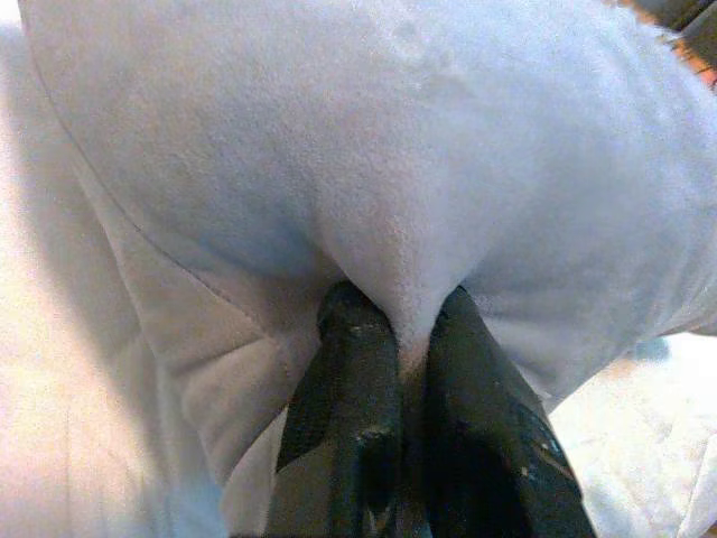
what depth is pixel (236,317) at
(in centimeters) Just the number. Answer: 10.3
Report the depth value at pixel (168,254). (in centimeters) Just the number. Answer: 10.2
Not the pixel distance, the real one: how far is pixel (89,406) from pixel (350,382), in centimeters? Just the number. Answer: 15.0
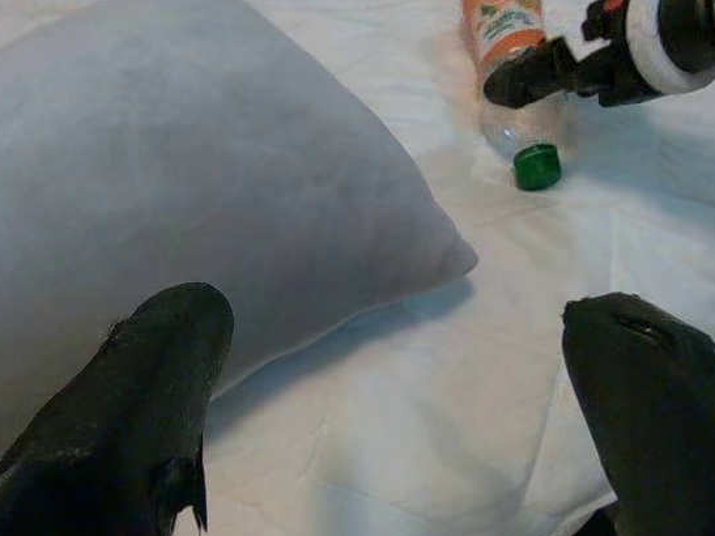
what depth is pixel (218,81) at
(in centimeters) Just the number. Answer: 23.1
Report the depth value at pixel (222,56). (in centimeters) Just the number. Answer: 24.3
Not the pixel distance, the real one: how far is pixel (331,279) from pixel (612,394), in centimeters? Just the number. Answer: 16.2
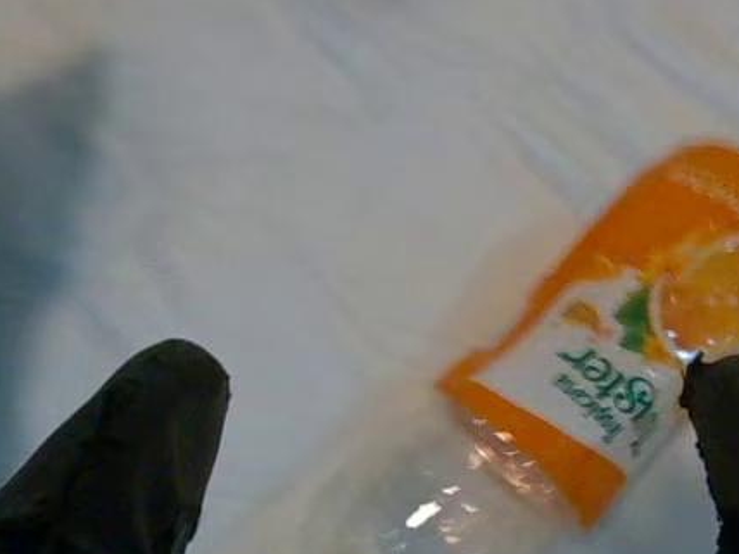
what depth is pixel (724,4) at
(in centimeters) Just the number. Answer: 26.4
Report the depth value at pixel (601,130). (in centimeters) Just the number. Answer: 24.5
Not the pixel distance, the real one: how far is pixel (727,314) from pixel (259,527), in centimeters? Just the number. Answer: 13.5
